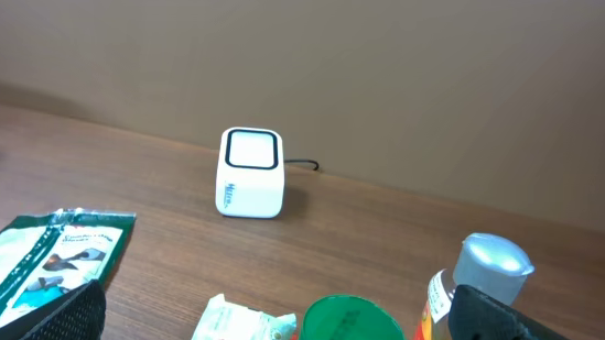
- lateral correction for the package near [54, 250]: left
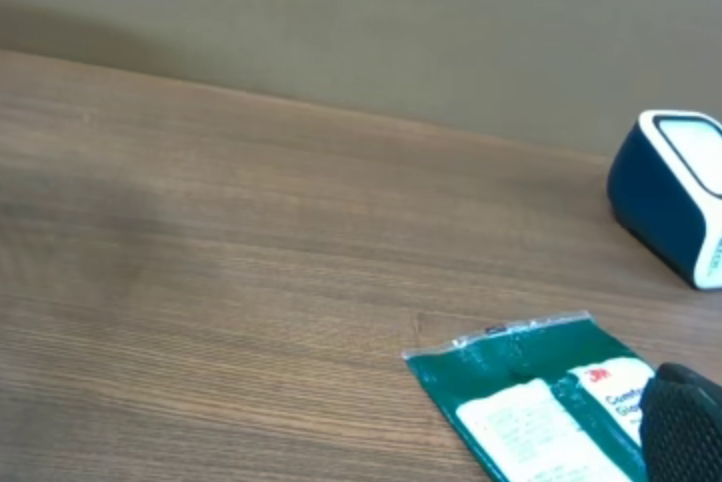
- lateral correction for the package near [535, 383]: right
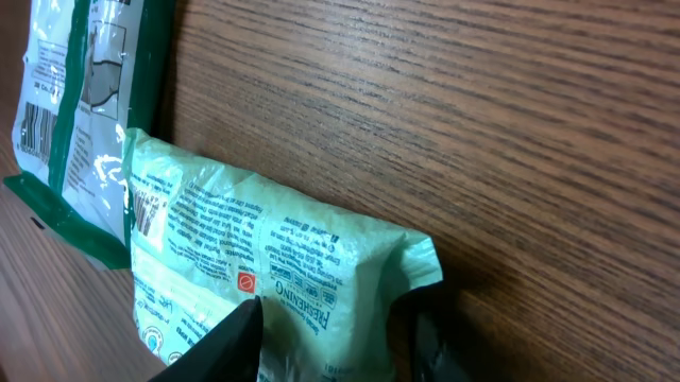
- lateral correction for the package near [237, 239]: left
